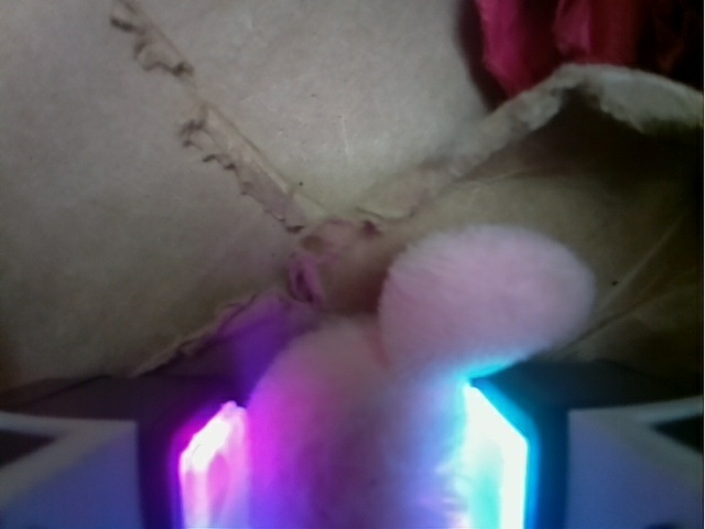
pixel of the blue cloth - not in view
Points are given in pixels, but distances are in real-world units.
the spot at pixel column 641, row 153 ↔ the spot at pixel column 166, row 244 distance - 3.3 inches
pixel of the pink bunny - column 484, row 292
